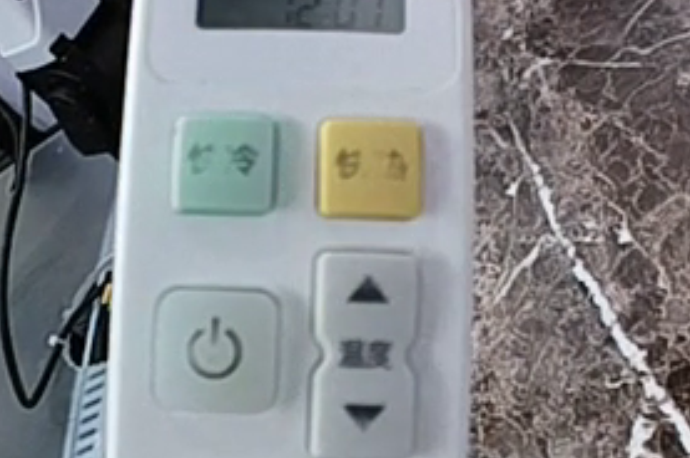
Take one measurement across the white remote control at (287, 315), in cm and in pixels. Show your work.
Physical span ≈ 3.4 cm
Opposite edges: (116, 309), (469, 323)
Span in the image = √((469 - 116)² + (323 - 309)²) = 353 px
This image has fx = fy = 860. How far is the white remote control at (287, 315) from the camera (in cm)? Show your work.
Depth = focal length · physical span / span in the image = 860 · 3.4 / 353 = 8.3 cm
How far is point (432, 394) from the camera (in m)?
0.080
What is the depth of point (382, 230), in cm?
8.1
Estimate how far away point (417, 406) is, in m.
0.080
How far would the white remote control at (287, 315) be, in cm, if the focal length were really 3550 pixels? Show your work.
Depth = focal length · physical span / span in the image = 3550 · 3.4 / 353 = 34.2 cm
